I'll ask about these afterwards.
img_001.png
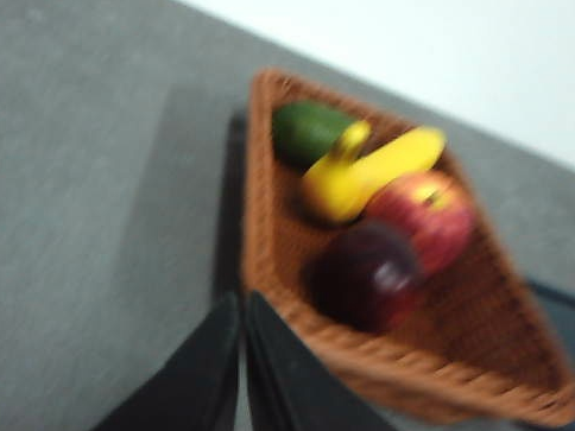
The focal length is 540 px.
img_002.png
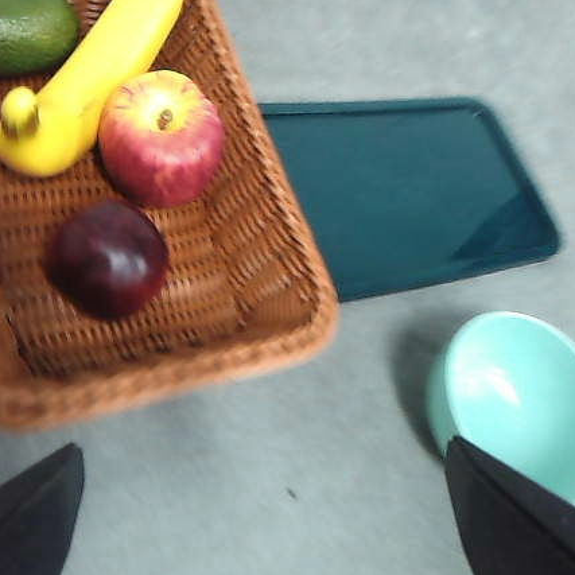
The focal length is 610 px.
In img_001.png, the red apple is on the right.
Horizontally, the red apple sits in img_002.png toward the left.
